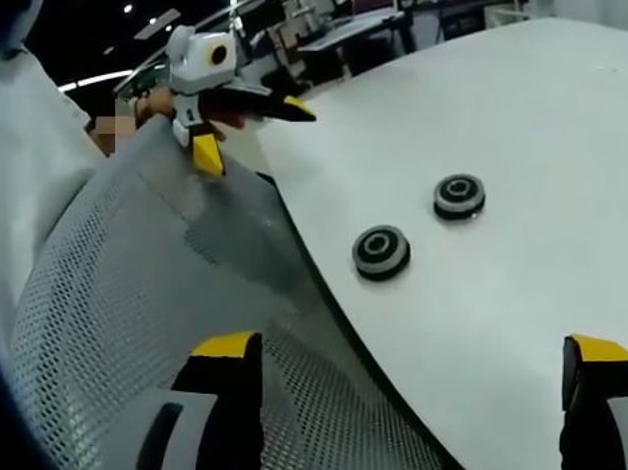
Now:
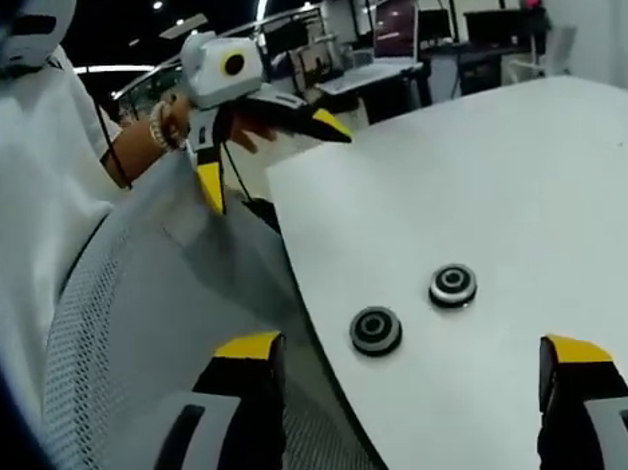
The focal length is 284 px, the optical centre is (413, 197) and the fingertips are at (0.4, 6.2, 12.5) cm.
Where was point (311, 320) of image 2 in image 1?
[311, 258]
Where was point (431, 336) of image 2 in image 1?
[440, 251]
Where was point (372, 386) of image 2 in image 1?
[381, 314]
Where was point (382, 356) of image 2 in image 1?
[389, 279]
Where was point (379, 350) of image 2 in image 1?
[386, 271]
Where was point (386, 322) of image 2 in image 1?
[391, 239]
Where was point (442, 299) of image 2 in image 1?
[449, 209]
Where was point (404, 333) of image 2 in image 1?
[411, 249]
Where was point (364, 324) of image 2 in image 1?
[368, 245]
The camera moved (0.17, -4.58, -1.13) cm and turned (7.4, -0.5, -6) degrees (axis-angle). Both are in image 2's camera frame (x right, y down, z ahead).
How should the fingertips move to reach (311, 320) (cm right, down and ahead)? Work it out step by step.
Match in image 1: (311, 258)
Lens distortion: too large to triangulate
Depth: about 26.8 cm
Right of the camera: about -10.9 cm
Down from the camera: about 13.2 cm
Offset = (right, down, depth) - fingertips = (-10.9, 13.2, 26.8) - (0.4, 6.2, 12.5) = (-11.3, 7.0, 14.3) cm
Between the fingers? no
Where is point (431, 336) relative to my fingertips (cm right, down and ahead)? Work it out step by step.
Match in image 1: (440, 251)
Lens distortion: too large to triangulate
Depth: about 21.6 cm
Right of the camera: about 1.5 cm
Down from the camera: about 11.6 cm
Offset = (right, down, depth) - fingertips = (1.5, 11.6, 21.6) - (0.4, 6.2, 12.5) = (1.1, 5.4, 9.1) cm
Between the fingers? no
